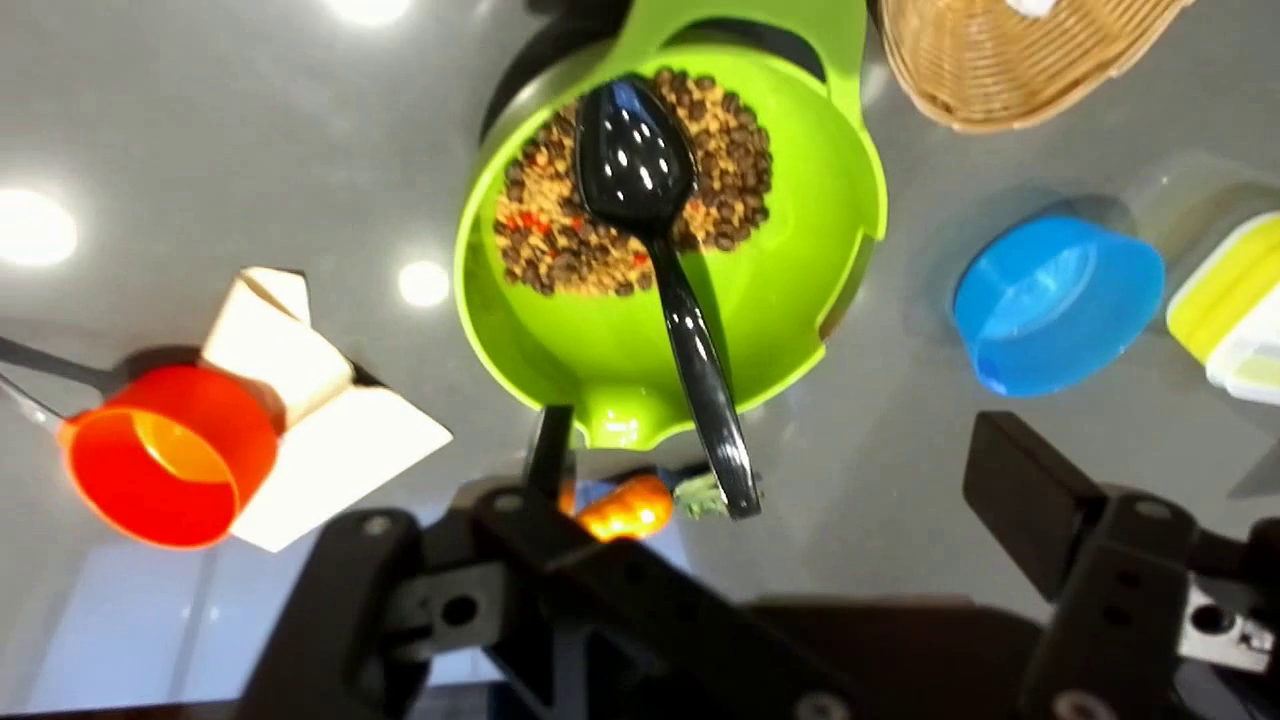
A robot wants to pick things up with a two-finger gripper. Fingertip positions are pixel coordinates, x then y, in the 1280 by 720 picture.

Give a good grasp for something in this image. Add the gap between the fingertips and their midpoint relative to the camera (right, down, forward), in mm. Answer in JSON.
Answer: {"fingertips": [[1088, 254], [1138, 213]], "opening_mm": 35, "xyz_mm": [295, -78, 458]}

